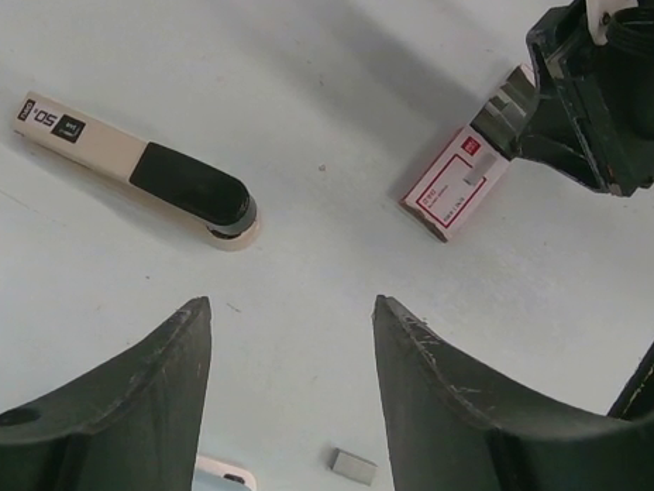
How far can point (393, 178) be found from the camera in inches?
14.14

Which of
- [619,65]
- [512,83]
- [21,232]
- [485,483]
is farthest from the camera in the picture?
[512,83]

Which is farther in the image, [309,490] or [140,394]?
[309,490]

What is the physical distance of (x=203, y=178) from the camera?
29.6 cm

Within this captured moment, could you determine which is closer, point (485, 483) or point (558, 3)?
point (485, 483)

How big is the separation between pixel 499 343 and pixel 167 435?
295mm

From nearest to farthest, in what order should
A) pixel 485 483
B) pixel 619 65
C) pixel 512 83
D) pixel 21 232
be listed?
pixel 485 483, pixel 619 65, pixel 21 232, pixel 512 83

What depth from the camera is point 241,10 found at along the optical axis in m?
0.356

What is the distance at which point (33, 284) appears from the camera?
1.061 feet

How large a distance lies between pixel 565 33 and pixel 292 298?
0.204m

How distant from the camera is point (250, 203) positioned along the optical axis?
0.988ft

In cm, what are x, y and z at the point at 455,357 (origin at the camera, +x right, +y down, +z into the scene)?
(2.5, 2.2, 10.7)

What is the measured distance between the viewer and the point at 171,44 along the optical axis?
0.348 meters

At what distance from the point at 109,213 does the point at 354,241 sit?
0.154 metres

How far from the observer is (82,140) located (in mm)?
299

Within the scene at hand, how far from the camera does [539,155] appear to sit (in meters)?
0.337

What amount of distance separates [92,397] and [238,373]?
0.840 ft

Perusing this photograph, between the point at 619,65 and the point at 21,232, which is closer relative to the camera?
the point at 619,65

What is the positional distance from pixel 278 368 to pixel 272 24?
221mm

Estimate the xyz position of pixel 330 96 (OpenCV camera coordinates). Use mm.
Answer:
(2, -97, 359)

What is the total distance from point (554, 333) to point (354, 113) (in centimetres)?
19.4

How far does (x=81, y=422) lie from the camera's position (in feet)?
0.243

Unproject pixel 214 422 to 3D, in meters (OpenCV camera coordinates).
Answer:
(-0.068, 0.107, 0.330)
